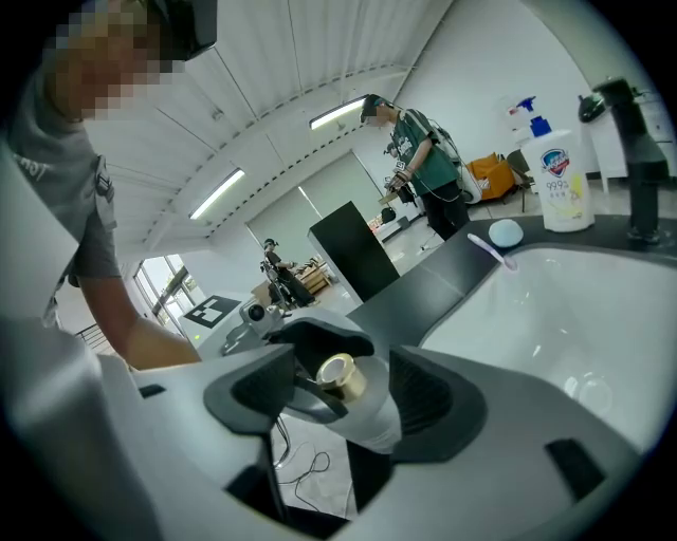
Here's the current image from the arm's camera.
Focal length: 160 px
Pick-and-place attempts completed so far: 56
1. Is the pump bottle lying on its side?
No, it's upright.
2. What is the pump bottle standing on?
A dark countertop beside a sink.
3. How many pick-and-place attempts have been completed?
56 attempts
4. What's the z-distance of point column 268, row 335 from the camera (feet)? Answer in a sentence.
The depth is 0.5 ft.
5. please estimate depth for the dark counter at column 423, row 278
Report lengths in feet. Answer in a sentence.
I'd estimate 1.0 ft.
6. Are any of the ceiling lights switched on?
Yes, long strip lights are glowing on the ceiling.
